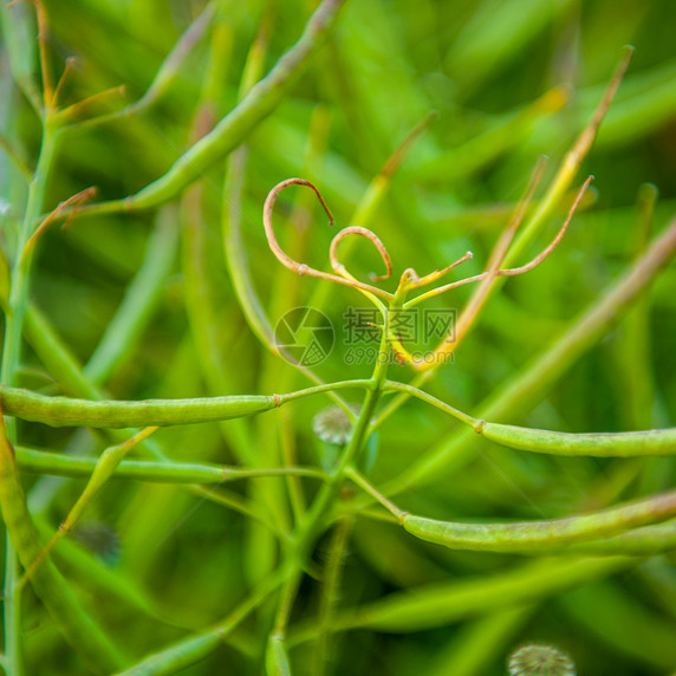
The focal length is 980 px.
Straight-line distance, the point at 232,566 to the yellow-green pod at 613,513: 13 centimetres.
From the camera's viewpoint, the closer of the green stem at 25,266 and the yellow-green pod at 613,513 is the yellow-green pod.
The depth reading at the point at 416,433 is 24 centimetres.
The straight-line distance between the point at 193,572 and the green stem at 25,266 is 10 centimetres.
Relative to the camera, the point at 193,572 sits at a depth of 25 centimetres.
